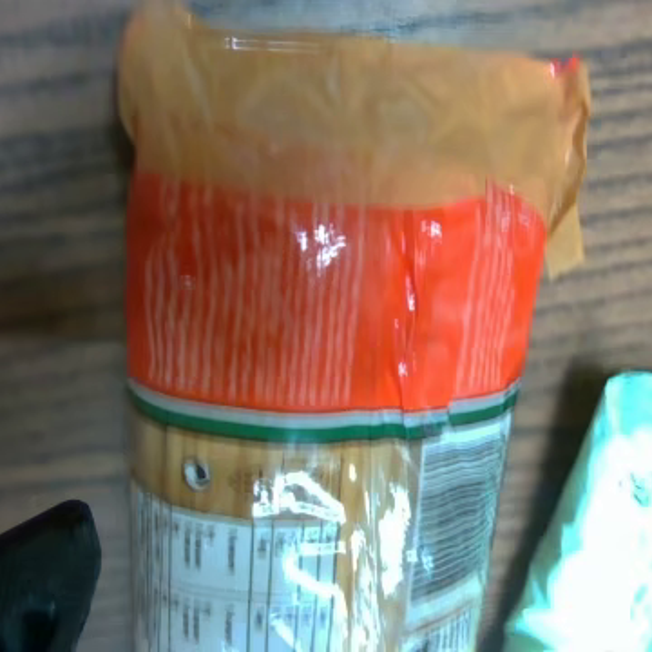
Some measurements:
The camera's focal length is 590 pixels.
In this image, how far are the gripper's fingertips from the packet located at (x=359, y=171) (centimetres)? 6.2
